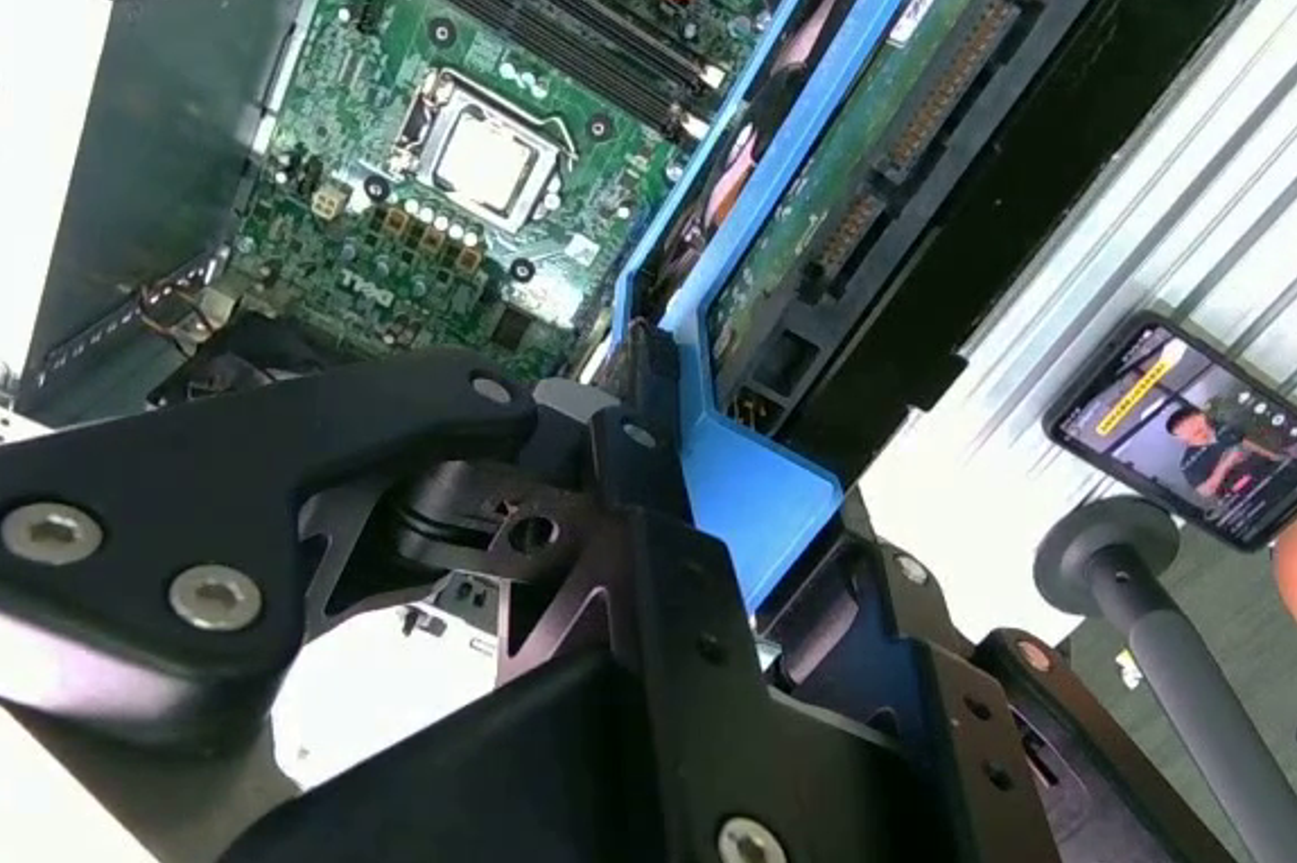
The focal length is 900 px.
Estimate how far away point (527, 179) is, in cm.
39.8
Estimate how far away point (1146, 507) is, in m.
0.501
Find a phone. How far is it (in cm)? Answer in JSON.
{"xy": [1169, 419], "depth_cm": 46.3}
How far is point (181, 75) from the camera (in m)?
0.304
